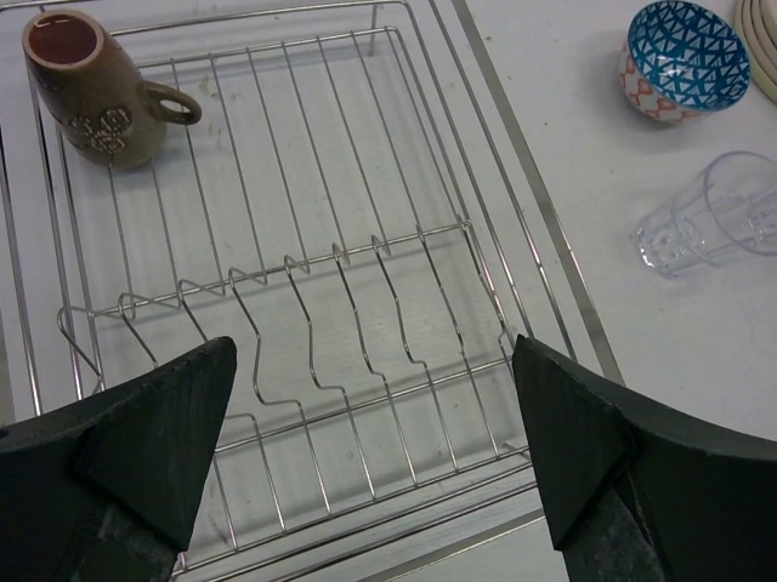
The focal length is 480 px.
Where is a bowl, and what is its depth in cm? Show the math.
Position in the image: (682, 58)
Edges: (619, 75), (740, 41)
Size in pixels = √((740 − 619)² + (75 − 41)²) = 126 px
Physical size ≈ 11.4 cm
Distance = focal length × physical size / size in pixels = 480 × 11.4 / 126 = 43.4 cm
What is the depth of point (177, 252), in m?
0.357
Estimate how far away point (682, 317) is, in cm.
40.8
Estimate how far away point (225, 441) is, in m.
0.326
